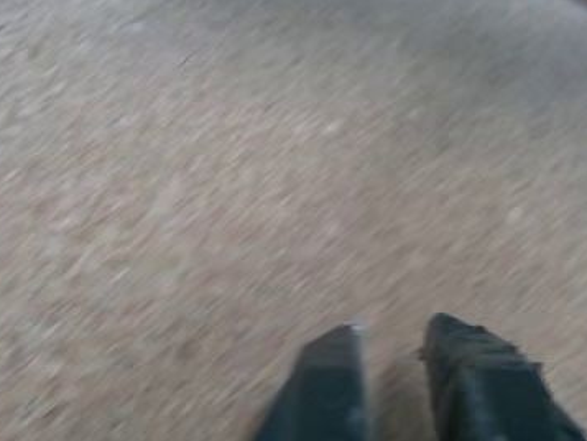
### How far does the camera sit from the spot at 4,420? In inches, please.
The spot at 4,420 sits about 3.8 inches away.

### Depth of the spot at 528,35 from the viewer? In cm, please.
Maybe 22.6 centimetres.

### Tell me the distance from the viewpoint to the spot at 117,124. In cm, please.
That's 15.0 centimetres.

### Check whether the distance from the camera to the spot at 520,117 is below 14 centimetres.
No

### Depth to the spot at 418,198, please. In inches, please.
About 5.9 inches from the camera.

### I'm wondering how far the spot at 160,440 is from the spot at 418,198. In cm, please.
I'd say 8.2 centimetres.

